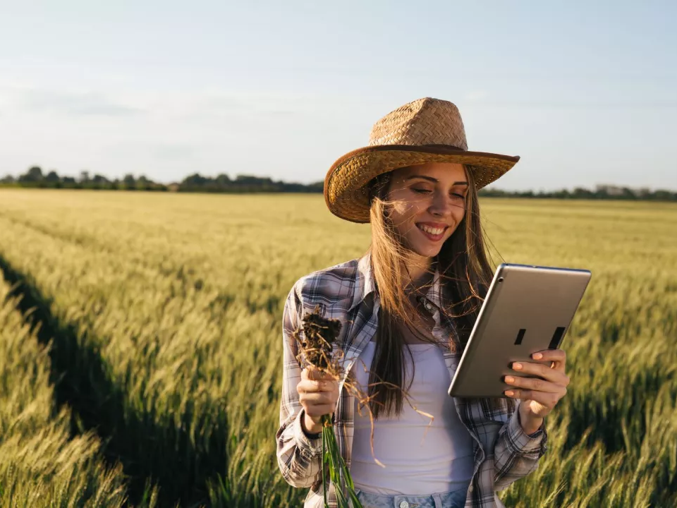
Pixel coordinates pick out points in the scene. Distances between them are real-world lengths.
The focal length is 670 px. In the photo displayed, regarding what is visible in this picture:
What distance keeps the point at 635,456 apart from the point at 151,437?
2188 mm

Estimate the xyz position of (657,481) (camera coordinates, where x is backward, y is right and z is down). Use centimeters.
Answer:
(-287, 135, 97)

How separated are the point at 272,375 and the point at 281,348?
0.42 meters

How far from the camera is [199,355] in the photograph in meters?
3.79

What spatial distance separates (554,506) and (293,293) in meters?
1.19

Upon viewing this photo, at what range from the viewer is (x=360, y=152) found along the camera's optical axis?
5.49 feet

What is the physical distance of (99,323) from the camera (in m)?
4.34

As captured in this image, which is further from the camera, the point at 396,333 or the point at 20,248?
the point at 20,248

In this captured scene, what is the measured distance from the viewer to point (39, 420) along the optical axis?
264cm

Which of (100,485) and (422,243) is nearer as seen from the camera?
(422,243)

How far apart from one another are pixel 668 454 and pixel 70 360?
3674 mm

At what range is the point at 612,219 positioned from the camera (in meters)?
34.6

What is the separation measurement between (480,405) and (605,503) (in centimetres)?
100

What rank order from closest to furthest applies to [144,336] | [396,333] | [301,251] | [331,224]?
1. [396,333]
2. [144,336]
3. [301,251]
4. [331,224]

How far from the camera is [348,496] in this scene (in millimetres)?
1595

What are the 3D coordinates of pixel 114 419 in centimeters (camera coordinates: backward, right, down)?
(-349, -116, 86)

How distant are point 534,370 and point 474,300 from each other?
0.36 meters

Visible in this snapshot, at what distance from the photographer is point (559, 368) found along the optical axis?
139 centimetres

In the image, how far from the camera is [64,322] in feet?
15.3

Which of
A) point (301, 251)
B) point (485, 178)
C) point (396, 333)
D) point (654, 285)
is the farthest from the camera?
point (301, 251)

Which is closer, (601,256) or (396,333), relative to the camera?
(396,333)

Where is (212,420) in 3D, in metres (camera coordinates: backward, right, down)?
(-2.99, -0.56, 0.74)

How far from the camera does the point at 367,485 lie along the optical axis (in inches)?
61.3
